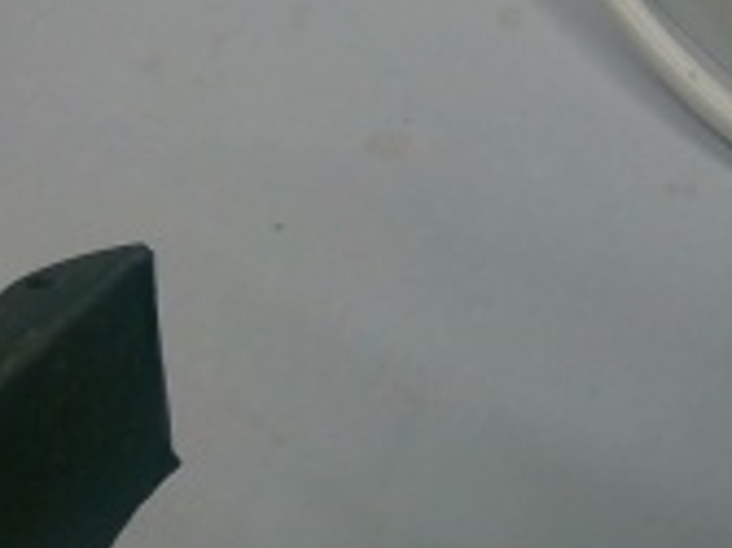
Q: Need depth of the surface at x=15, y=186 from the camera.
A: Approx. 20.5 centimetres
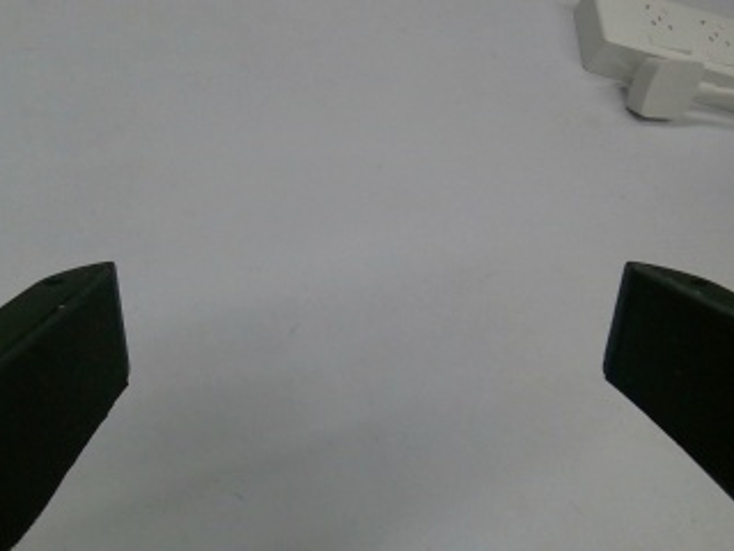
Q: Need depth of the surface at x=732, y=359 from the camera.
A: Approx. 7.4 centimetres
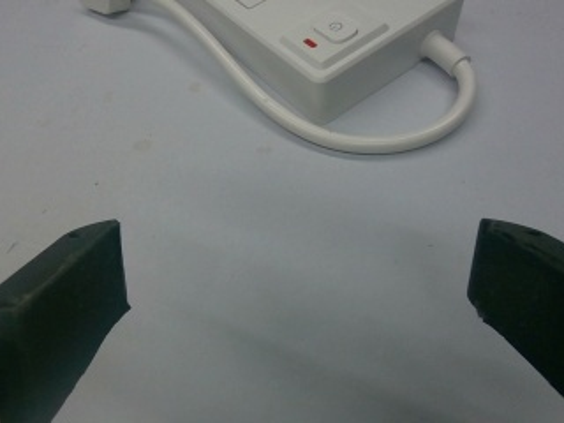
Q: Need depth of the surface at x=504, y=349 from the camera.
A: Approx. 11.8 centimetres
